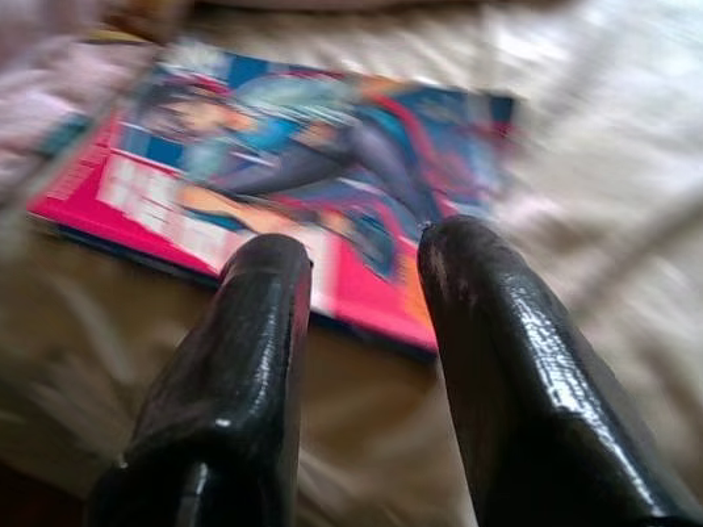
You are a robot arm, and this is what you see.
- Need depth of the book at [283, 176] from the camera. Give it in inches.
- 10.3 inches.
- Depth estimate for pixel [189, 66], please. Give it in inches.
- 12.6 inches.
- Estimate, in the real 3D scene, the distance from the book at [283, 176] to pixel [95, 427]. Give it in inches.
- 6.5 inches.
- Tell me the distance from the viewpoint to pixel [11, 300]. Give it in inches.
- 10.4 inches.
- If I'm looking through this camera, how far away is pixel [200, 151], in inches?
- 10.9 inches.
- For this image, is the camera closer to pixel [430, 400] or not, when compared with pixel [95, 427]?
- Yes.
- More than 8 inches between the camera and pixel [72, 50]?
- Yes.
- Could you estimate how far pixel [398, 501] is from the camera, in inches?
- 8.2 inches.
